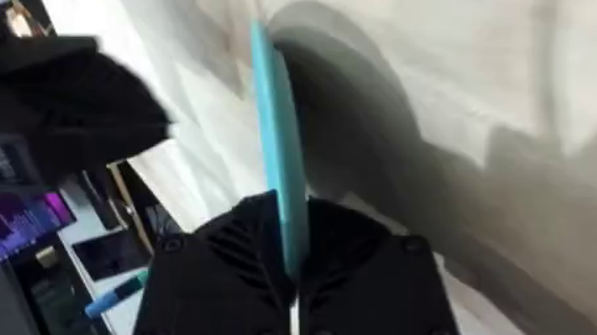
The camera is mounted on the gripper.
the depth at pixel (145, 22)? Answer in a sentence.
Answer: From the lens, pixel (145, 22) is about 34.3 cm away.
Estimate depth: pixel (228, 162). Answer in a sentence.
Answer: From the lens, pixel (228, 162) is about 34.4 cm away.
Who is nearer to the camera, pixel (465, 110) or pixel (13, 90)? Answer in a sentence.
Answer: Looking at pixel (465, 110) and pixel (13, 90), the camera sits closer to pixel (465, 110).
I'd like the distance from the camera to pixel (528, 117). Answer in a sentence.
Answer: The photo places pixel (528, 117) at a depth of 12.4 cm.
Say whether pixel (301, 67) sits closer to the lens than pixel (219, 50) does.
Answer: yes
Find the distance between pixel (145, 22) and pixel (301, 67). Answer in a sentence.
Answer: A string stretched from pixel (145, 22) to pixel (301, 67) would measure 19.0 cm.
